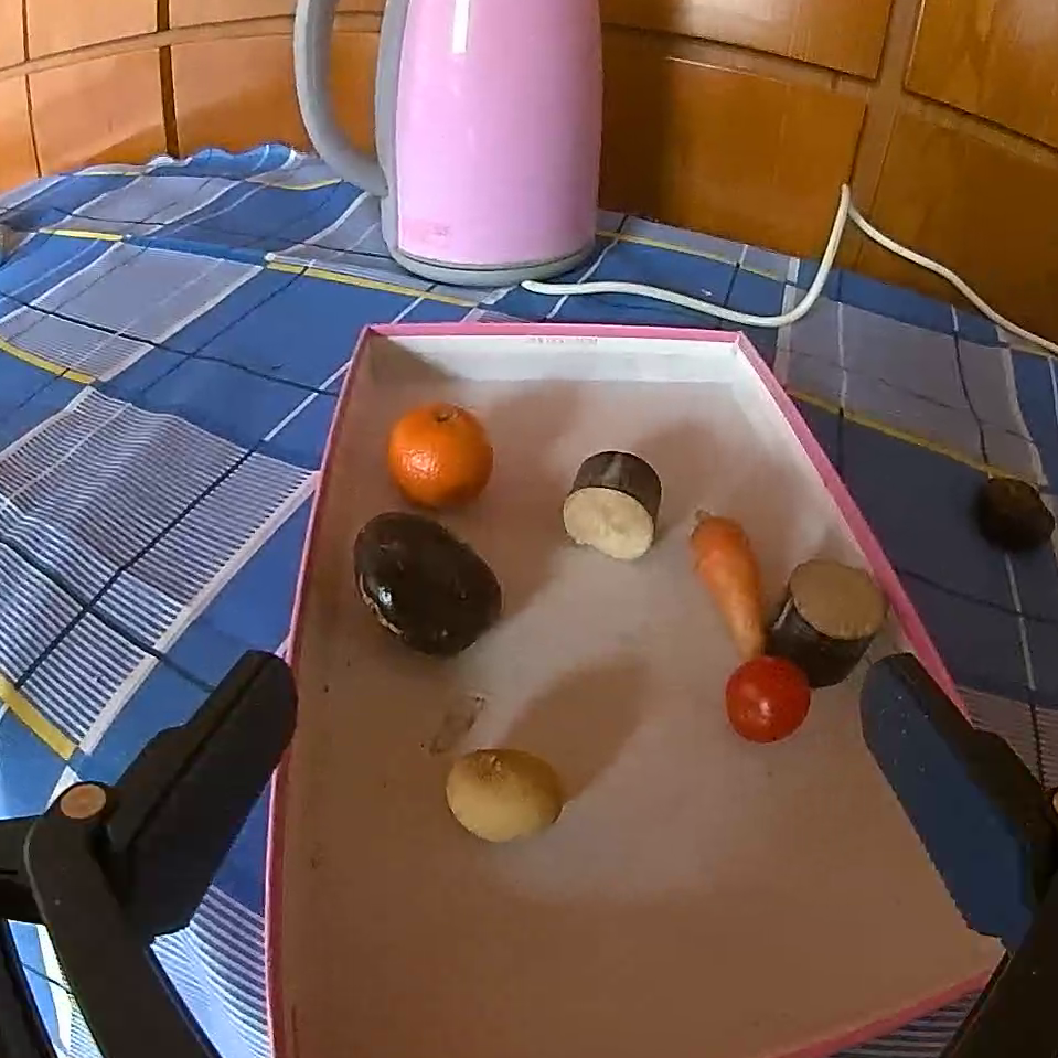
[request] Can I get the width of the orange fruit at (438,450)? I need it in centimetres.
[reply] Approx. 3.8 centimetres
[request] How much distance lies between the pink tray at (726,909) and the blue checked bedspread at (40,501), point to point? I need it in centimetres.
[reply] Approx. 30.9 centimetres
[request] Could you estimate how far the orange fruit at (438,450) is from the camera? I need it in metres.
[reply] Approx. 0.238 metres
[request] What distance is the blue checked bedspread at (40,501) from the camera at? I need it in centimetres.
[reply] Approx. 23.3 centimetres
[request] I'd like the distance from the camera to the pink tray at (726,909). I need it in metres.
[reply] Approx. 0.147 metres
